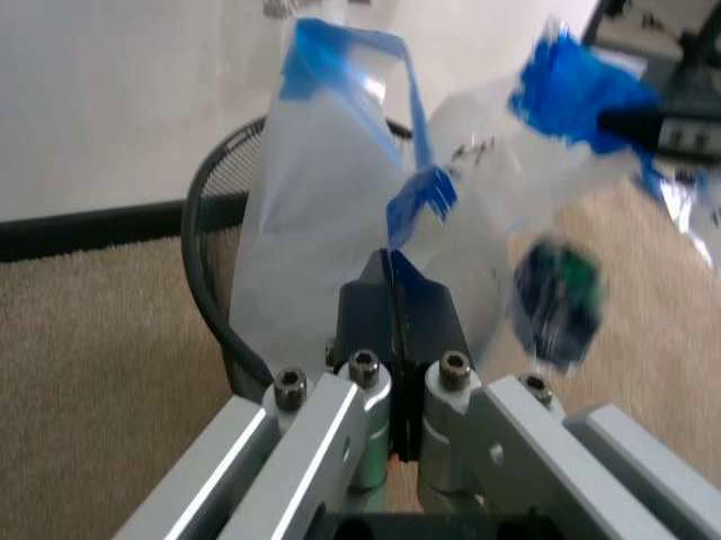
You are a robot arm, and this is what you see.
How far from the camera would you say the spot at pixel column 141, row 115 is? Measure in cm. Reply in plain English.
The camera is 44.4 cm from the spot at pixel column 141, row 115.

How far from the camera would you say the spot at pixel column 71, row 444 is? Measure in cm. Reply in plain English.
The camera is 39.1 cm from the spot at pixel column 71, row 444.

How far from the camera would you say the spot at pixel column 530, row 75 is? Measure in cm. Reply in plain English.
The camera is 22.6 cm from the spot at pixel column 530, row 75.

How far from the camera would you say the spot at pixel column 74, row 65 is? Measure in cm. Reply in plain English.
The camera is 38.9 cm from the spot at pixel column 74, row 65.

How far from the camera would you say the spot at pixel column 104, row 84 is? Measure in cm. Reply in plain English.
The camera is 41.0 cm from the spot at pixel column 104, row 84.

